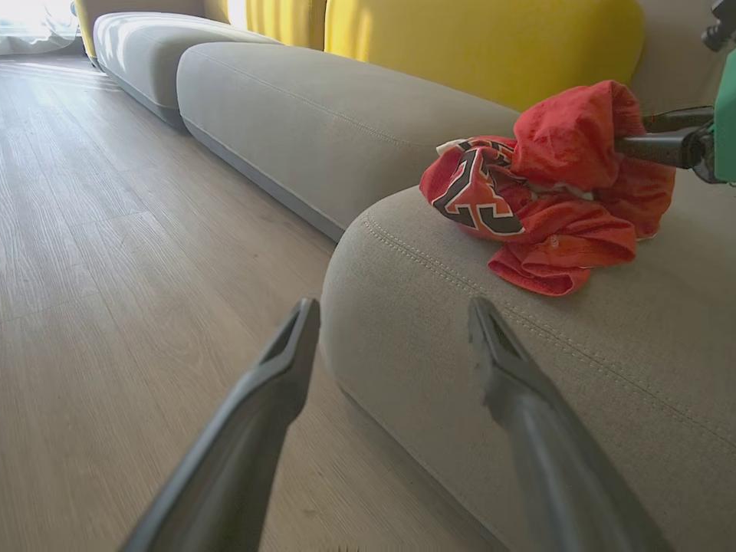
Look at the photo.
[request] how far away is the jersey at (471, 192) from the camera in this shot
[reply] ~12.3in.
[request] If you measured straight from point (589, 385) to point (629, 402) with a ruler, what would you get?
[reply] ~1.1in.
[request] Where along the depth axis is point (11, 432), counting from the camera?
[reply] ~21.7in.
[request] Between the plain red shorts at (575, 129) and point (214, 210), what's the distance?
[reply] ~40.1in.
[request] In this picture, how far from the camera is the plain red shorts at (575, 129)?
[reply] ~11.4in.
